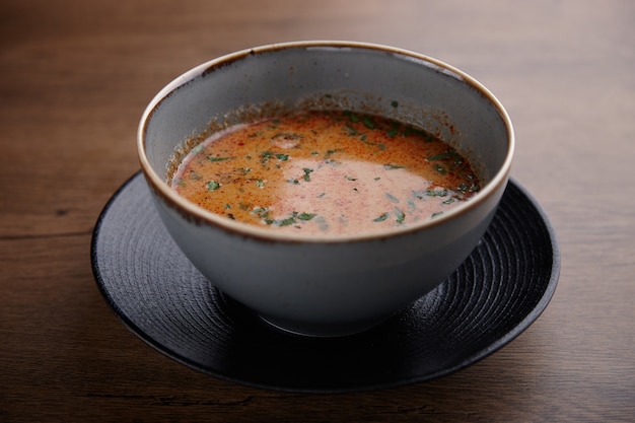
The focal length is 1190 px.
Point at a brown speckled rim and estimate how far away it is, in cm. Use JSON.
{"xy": [274, 235], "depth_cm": 40.3}
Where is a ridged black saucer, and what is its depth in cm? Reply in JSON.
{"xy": [319, 360], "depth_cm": 43.9}
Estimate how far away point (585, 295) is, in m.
0.512
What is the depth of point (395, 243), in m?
0.407
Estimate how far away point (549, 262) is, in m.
0.481
